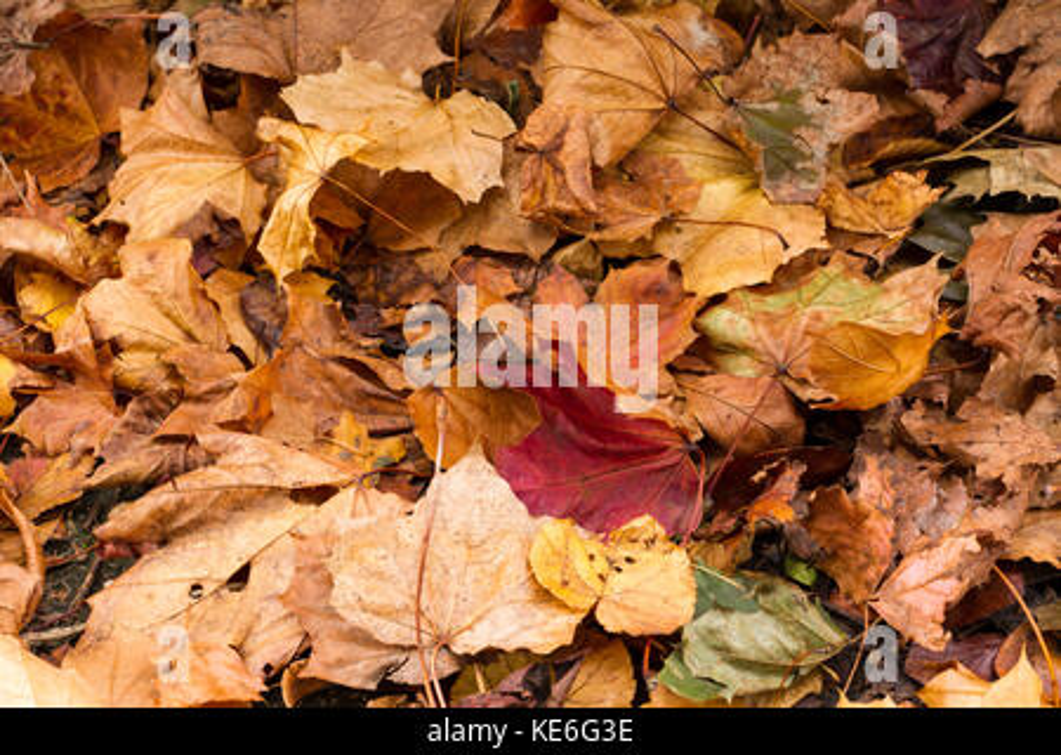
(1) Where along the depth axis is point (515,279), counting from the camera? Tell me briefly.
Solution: Around 28.3 in.
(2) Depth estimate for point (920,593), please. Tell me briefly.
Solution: Approximately 23.6 in.
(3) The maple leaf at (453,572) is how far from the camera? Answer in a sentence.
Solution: It's about 23.5 in away.
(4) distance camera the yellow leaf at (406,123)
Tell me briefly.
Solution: 27.9 in from the camera.
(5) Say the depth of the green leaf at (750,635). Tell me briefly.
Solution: Approximately 23.5 in.
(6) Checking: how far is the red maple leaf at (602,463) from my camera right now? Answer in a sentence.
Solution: The camera is 25.3 in from the red maple leaf at (602,463).
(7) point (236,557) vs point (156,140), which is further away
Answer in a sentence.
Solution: Point (156,140) lies farther out.
